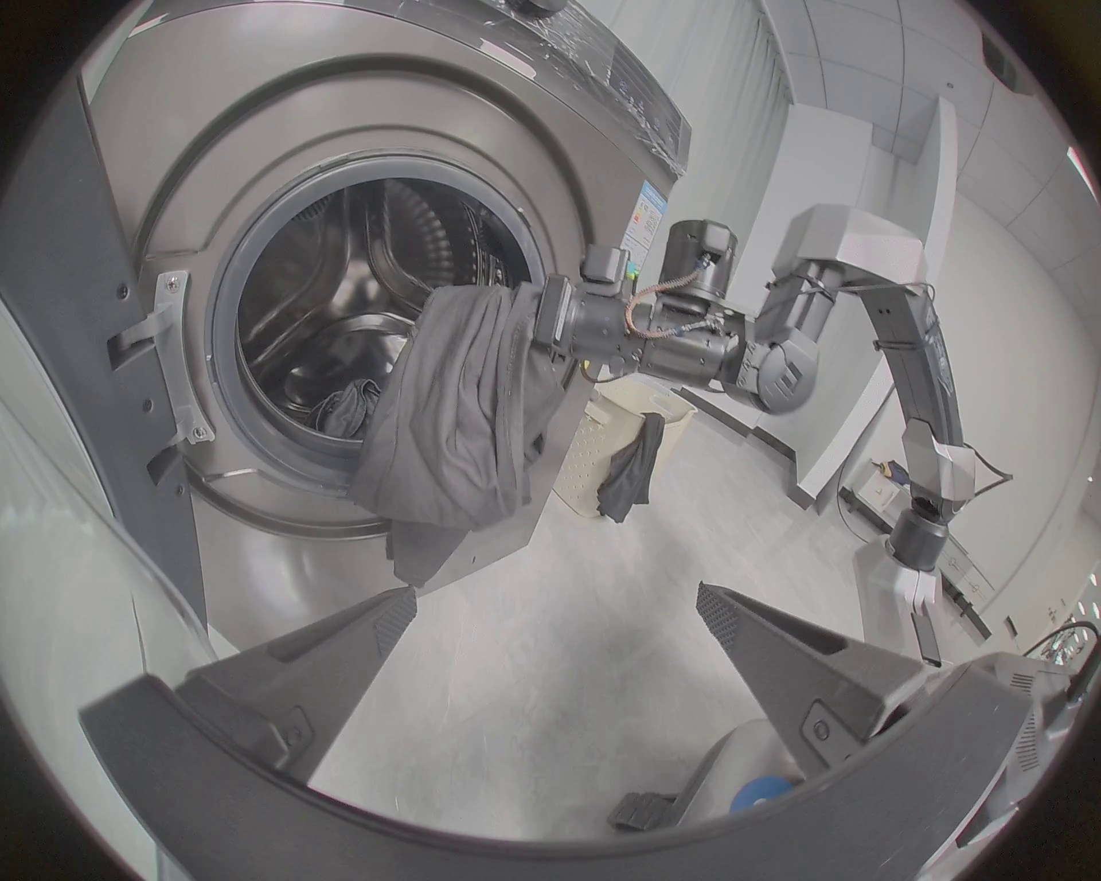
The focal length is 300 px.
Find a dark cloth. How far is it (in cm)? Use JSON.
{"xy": [631, 471], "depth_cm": 66.3}
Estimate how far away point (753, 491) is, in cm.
136.3
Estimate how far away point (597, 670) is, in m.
0.470
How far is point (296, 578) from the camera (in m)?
0.270
